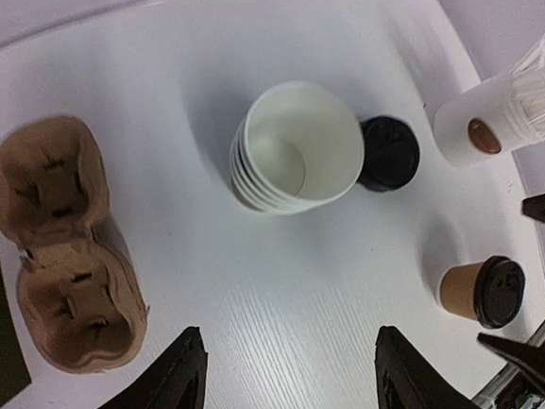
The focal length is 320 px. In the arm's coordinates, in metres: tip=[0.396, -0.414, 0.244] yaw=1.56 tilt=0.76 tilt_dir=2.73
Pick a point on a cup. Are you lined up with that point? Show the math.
Cup: pixel (484, 292)
Spot straight below the gripper: (211, 284)
Gap right in the picture: about 0.275 m
Gap up in the picture: about -0.020 m
Picture right, in the arm's axes = (cos(yaw), sin(yaw)) = (cos(1.56), sin(1.56)) = (0.011, 1.000)
Picture up, in the arm's axes = (-sin(yaw), cos(yaw)) = (-1.000, 0.011)
Move = gap right * picture right + gap up * picture up = 0.275 * (0.011, 1.000) + (-0.020) * (-1.000, 0.011) = (0.023, 0.275) m
Goal = tip + move = (0.396, -0.414) + (0.023, 0.275) = (0.419, -0.139) m
Length of the move = sqrt(0.023^2 + 0.275^2) = 0.276 m
Lined up (within 0.02 m)? 0.276 >= 0.02, so no
